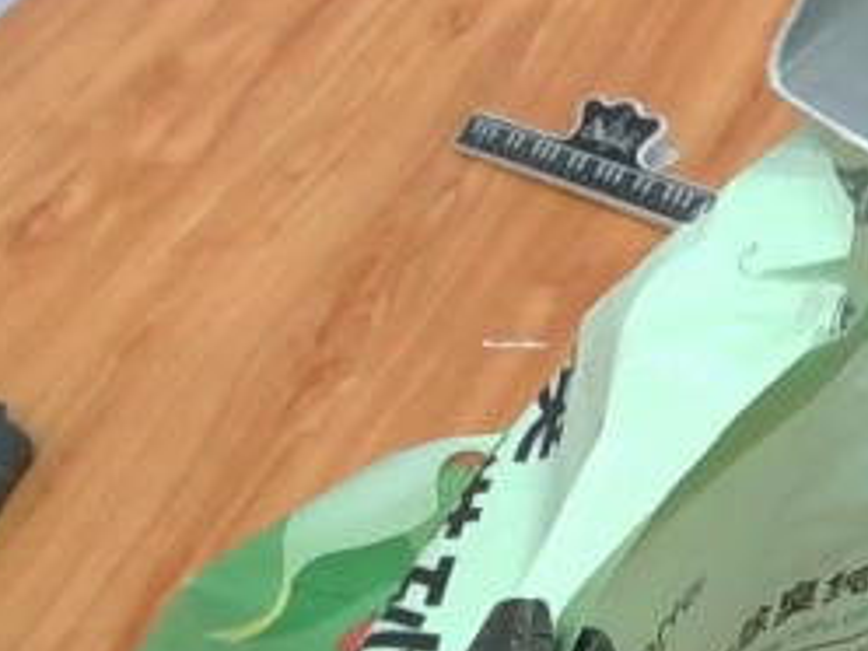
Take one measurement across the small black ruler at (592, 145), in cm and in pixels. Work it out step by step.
Actual span ≈ 4.5 cm
Edges: (575, 194), (610, 99)
Span in pixels = √((610 − 575)² + (194 − 99)²) = 101 px
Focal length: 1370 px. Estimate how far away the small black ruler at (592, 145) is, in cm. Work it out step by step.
Depth = focal length × actual span / span in pixels = 1370 × 4.5 / 101 = 61.0 cm
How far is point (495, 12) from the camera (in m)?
0.693
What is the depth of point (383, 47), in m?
0.687
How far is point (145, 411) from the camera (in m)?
0.541
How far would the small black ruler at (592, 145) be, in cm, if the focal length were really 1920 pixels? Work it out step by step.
Depth = focal length × actual span / span in pixels = 1920 × 4.5 / 101 = 85.5 cm
